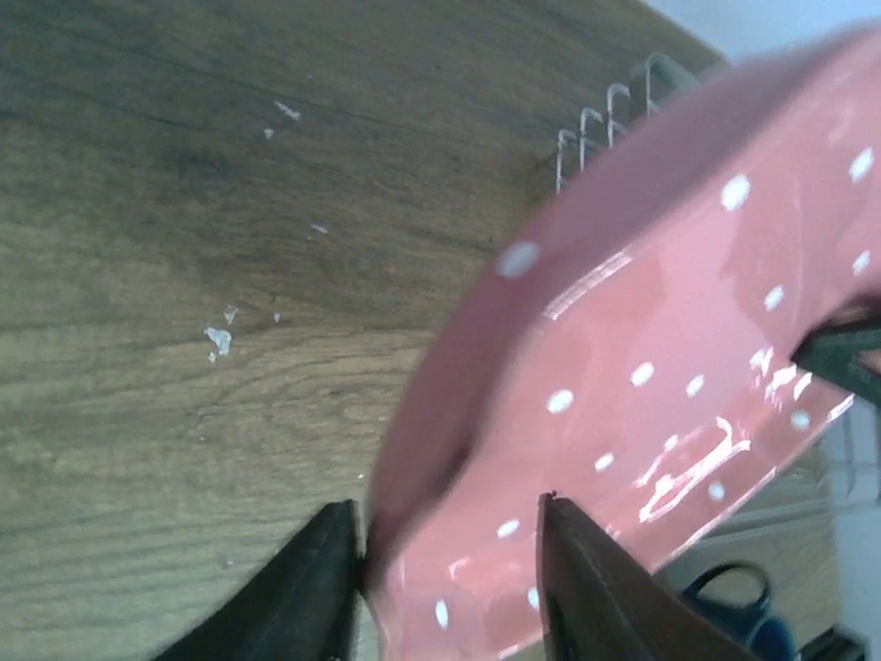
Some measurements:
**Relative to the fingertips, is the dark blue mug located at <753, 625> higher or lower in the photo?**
lower

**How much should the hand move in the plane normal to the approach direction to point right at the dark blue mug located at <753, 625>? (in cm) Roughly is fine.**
23 to the right, 29 down

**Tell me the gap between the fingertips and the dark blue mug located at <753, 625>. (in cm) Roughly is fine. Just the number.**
42

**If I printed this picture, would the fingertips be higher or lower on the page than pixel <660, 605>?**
higher

